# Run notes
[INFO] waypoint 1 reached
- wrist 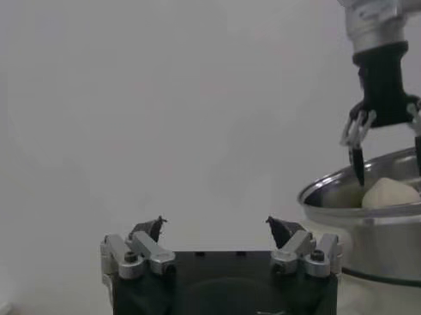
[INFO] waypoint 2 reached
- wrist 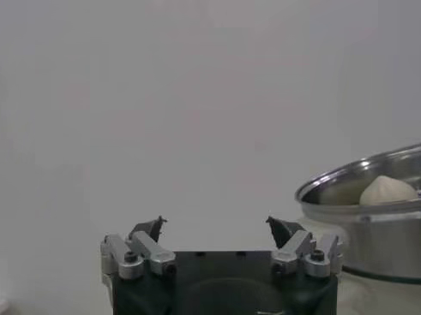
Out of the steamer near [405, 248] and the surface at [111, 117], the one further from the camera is the surface at [111, 117].
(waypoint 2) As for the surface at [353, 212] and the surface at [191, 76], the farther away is the surface at [191, 76].
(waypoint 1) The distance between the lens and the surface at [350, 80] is 66.0 centimeters.
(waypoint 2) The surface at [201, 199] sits 63.3 centimeters from the camera.
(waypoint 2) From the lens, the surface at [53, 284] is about 60.5 centimeters away.
